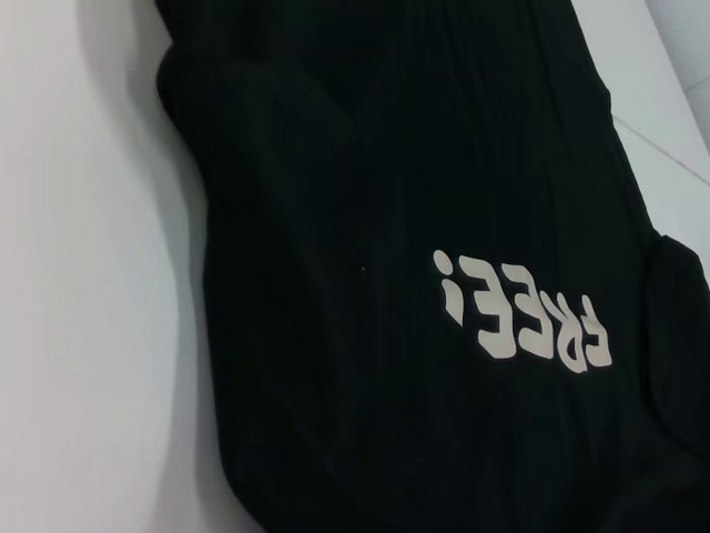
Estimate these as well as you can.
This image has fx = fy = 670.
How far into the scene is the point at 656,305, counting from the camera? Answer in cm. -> approx. 48.5 cm
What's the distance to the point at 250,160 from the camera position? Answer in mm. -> approx. 218 mm
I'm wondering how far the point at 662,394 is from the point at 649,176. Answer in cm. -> approx. 27.2 cm
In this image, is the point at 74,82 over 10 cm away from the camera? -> yes
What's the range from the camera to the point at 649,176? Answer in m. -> approx. 0.638 m
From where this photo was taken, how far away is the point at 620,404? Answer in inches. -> approx. 15.5 in
